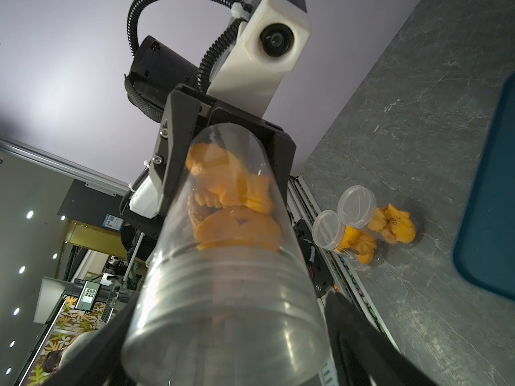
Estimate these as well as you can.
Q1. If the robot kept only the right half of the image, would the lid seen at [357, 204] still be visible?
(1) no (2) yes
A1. (2) yes

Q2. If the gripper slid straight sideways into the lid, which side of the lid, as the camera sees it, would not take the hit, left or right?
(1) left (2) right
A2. (2) right

